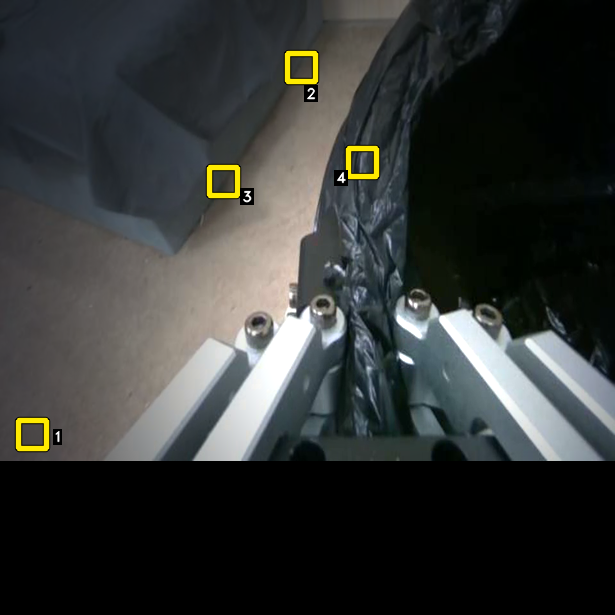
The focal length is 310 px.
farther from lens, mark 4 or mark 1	mark 1
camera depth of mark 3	70.9 cm
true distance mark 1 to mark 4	64.4 cm
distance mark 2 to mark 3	38.0 cm
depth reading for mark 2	90.8 cm
